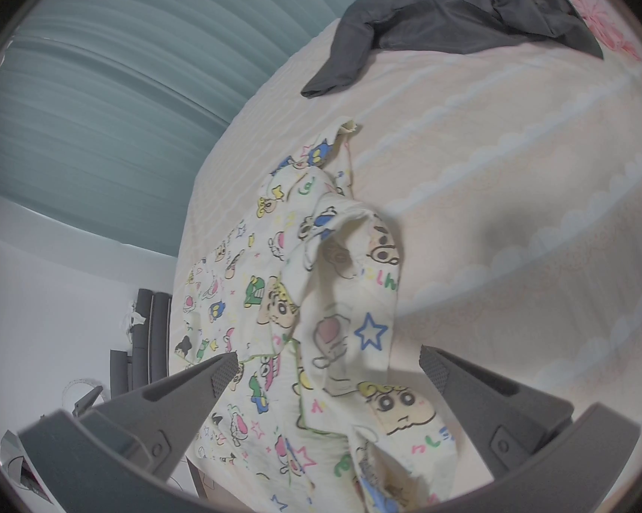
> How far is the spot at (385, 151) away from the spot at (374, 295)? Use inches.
approx. 5.7 inches
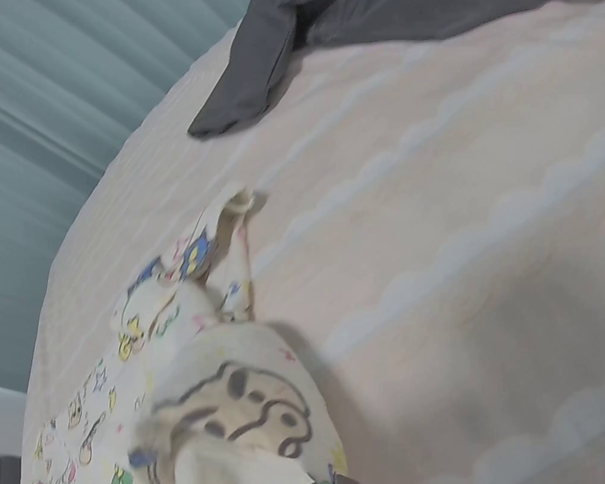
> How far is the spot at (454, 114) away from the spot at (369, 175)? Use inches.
approx. 2.3 inches
